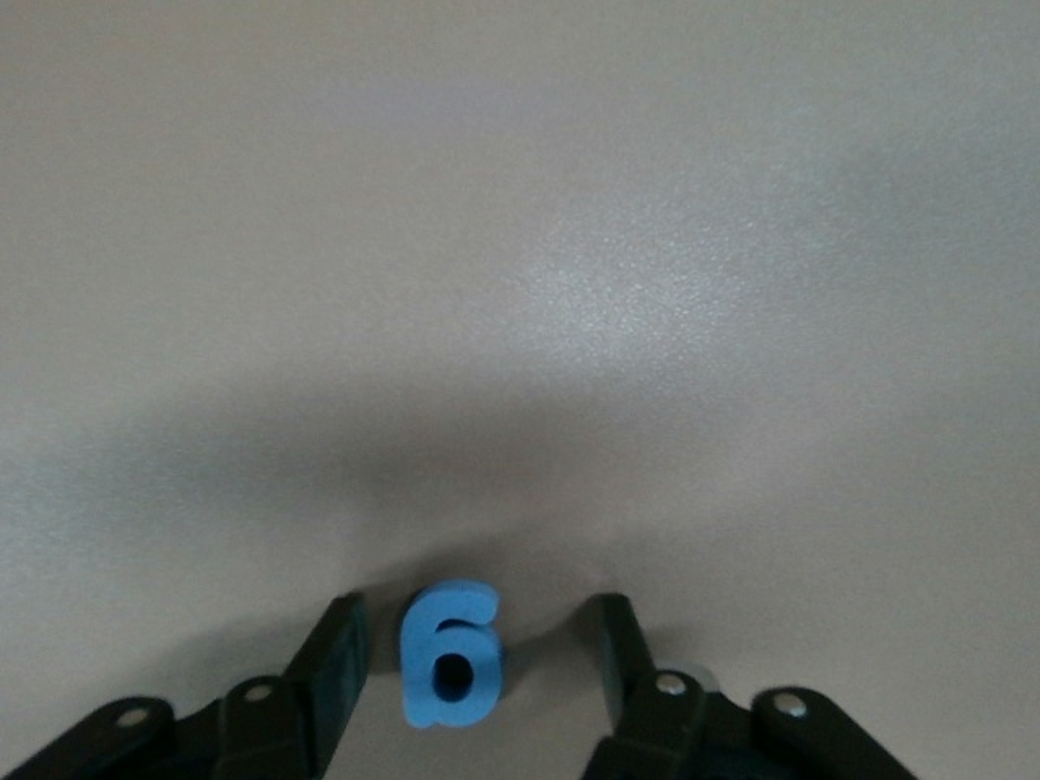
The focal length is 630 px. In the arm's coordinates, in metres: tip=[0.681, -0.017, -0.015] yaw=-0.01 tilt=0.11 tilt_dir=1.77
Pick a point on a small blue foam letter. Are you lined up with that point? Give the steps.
Small blue foam letter: pixel (449, 641)
Where the gripper would land: (482, 621)
Offset right in the picture ≈ -0.005 m
Offset up in the picture ≈ 0.004 m
Picture right, in the arm's axes = (cos(yaw), sin(yaw)) = (cos(-0.01), sin(-0.01)) = (1.000, -0.010)
Picture up, in the arm's axes = (-sin(yaw), cos(yaw)) = (0.010, 1.000)
Move = offset right · picture right + offset up · picture up = -0.005 · (1.000, -0.010) + 0.004 · (0.010, 1.000) = (-0.005, 0.004) m
Goal = tip + move = (0.681, -0.017) + (-0.005, 0.004) = (0.676, -0.013) m
Length of the move = √((-0.005)² + 0.004²) = 0.006 m
Lined up (within 0.02 m)? 0.006 < 0.02, so yes
